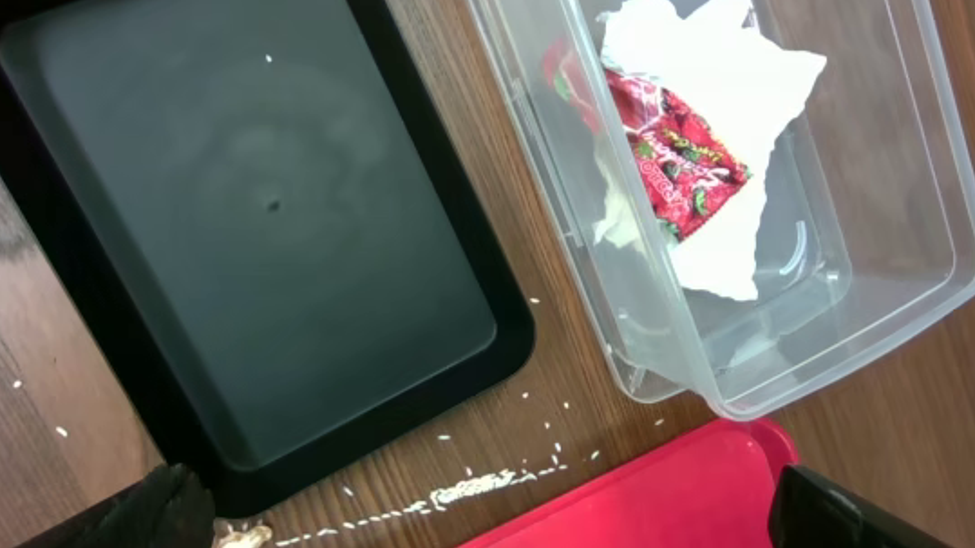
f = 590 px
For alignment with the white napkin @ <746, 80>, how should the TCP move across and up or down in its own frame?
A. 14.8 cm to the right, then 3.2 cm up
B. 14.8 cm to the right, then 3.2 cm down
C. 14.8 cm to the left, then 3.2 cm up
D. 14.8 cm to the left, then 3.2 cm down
A.
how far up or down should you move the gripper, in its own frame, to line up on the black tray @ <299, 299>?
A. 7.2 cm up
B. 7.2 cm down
B.
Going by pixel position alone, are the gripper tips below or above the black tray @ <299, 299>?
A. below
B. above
A.
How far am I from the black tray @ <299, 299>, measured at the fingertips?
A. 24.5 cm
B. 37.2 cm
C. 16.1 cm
A.
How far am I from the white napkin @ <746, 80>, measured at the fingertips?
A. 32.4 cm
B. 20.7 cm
A.
